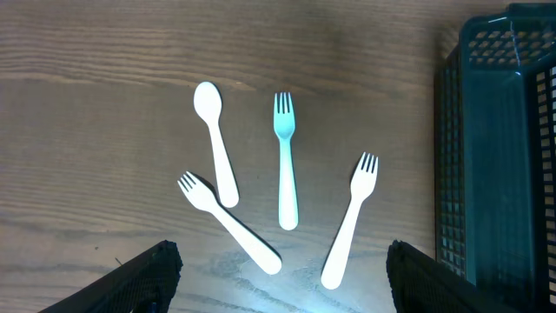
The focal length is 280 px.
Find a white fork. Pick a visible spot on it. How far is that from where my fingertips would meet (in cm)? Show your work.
Where the fingertips would meet: at (277, 257), depth ≈ 9.5 cm
White fork: at (363, 181), depth ≈ 32.4 cm
Ahead = object depth − fingertip depth = 32.4 − 9.5 = 22.9 cm
Right of the fingertips ≈ 9.6 cm
Down from the fingertips ≈ -0.6 cm
Total distance = √(ahead² + right² + down²) = √(22.9² + 9.6² + (-0.6)²) = 24.8 cm
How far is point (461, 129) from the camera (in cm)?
25.5
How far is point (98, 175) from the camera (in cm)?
35.3
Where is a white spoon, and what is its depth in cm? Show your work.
Position in the image: (207, 101)
Edge pixels: (204, 82), (227, 207)
Span in pixels = √((227 − 204)² + (207 − 82)²) = 127 px
Actual span ≈ 16.0 cm
Distance from the camera = focal length × actual span ÷ span in pixels = 280 × 16.0 ÷ 127 = 35.3 cm
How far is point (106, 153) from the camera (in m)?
0.356
